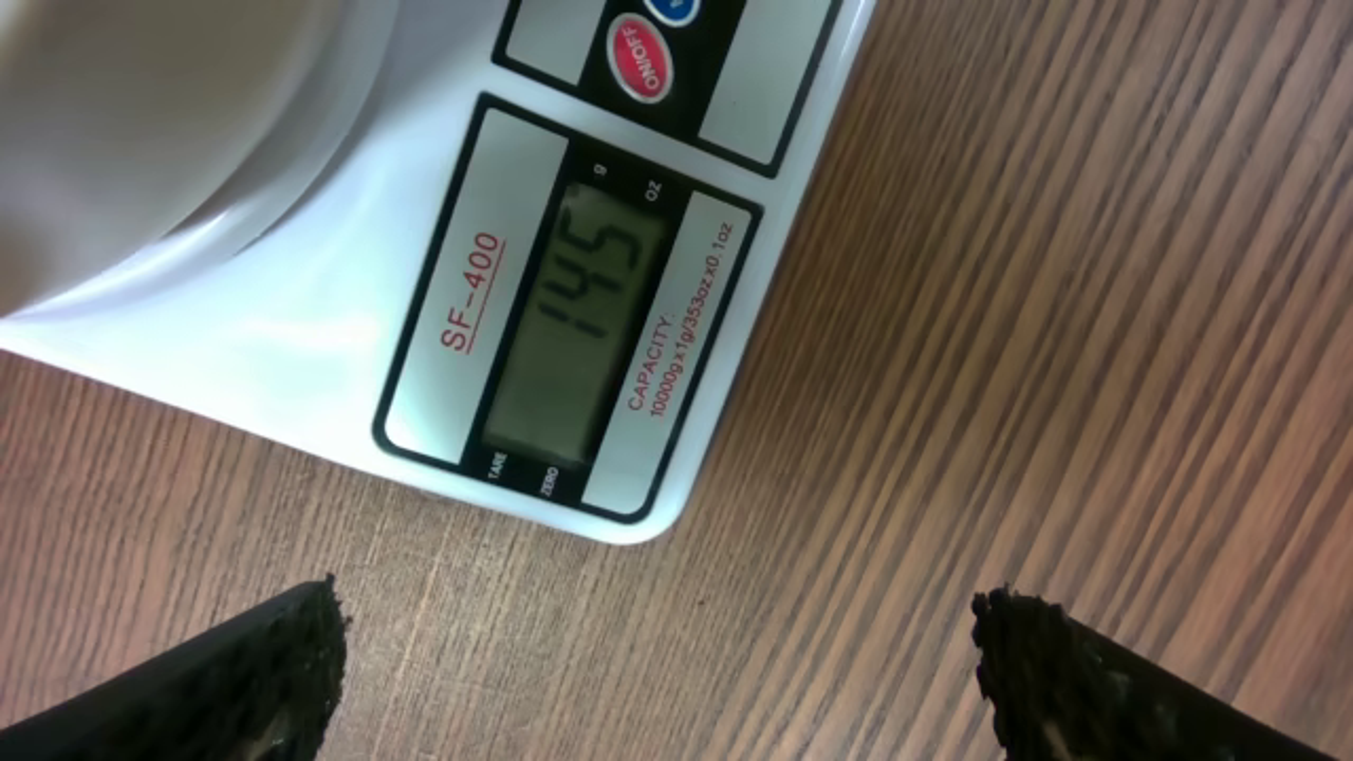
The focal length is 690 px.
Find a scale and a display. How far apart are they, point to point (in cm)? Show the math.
Scale: pixel (472, 330), depth ~ 12.7 cm
Display: pixel (571, 349), depth ~ 13.1 cm
Difference across the image ~ 1.8 cm
Depth difference = 13.1 - 12.7 = 0.4 cm
Total distance = sqrt(difference across the image**2 + depth difference**2) = sqrt(1.8**2 + 0.4**2) = 1.8 cm
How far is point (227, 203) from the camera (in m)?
0.111
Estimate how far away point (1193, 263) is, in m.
0.153
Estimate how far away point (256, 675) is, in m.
0.077
